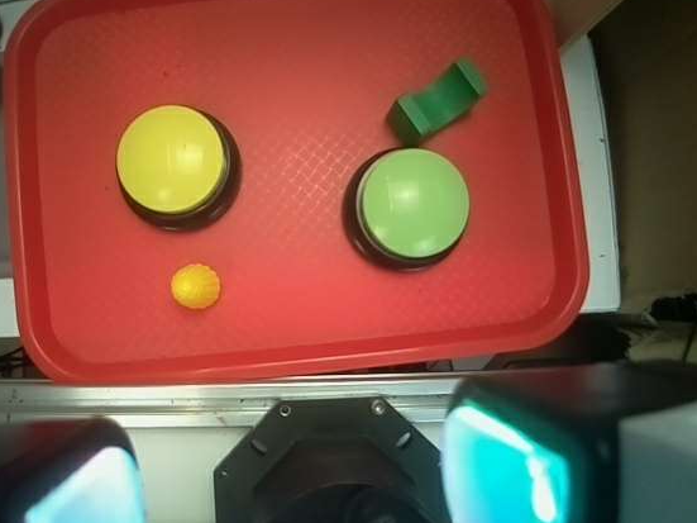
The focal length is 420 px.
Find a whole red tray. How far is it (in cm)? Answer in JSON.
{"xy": [292, 350], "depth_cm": 29.9}
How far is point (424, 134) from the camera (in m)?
0.281
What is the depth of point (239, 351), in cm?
30.1
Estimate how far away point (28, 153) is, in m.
0.296
